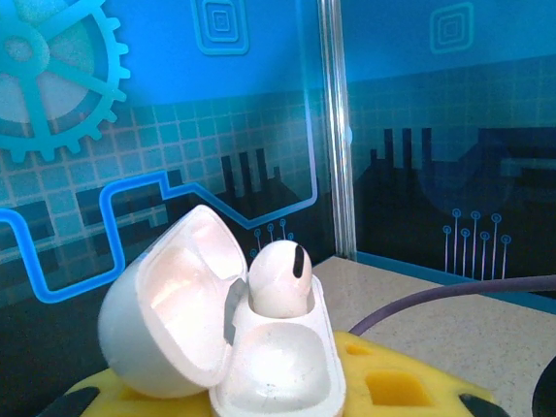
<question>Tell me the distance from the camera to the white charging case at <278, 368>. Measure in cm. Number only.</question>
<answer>6.2</answer>
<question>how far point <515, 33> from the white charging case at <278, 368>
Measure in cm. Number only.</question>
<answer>73.6</answer>
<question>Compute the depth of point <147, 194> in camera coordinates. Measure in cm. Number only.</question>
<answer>62.3</answer>
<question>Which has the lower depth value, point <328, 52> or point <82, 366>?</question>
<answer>point <82, 366></answer>
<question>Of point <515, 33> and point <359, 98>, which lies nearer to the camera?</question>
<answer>point <515, 33></answer>
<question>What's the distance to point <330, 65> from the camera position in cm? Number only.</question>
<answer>85.1</answer>
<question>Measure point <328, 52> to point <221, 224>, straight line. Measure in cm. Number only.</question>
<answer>83.7</answer>
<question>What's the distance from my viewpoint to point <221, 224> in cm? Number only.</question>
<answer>9.8</answer>
